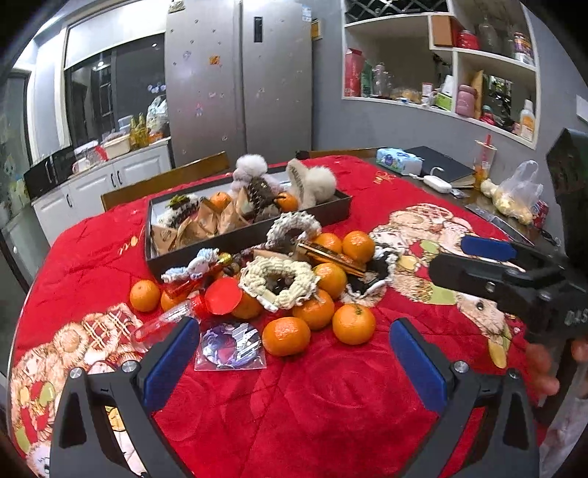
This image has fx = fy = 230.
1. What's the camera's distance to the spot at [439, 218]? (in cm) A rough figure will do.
37
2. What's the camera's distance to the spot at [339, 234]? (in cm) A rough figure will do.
33
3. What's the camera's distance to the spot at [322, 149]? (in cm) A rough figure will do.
143
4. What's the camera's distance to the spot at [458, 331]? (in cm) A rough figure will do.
18
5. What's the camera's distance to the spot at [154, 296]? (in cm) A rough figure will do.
21
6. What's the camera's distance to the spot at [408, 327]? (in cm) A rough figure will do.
9
